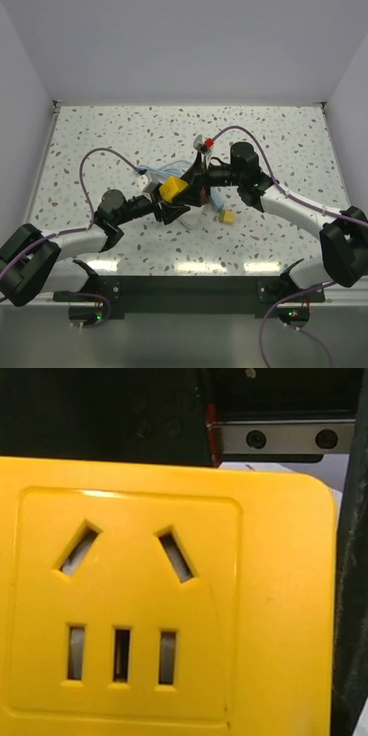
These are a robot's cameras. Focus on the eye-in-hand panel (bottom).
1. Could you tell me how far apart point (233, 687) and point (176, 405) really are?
approx. 9.2 centimetres
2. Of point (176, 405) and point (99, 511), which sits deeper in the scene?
point (176, 405)
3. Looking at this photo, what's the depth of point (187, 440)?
approx. 14.3 centimetres
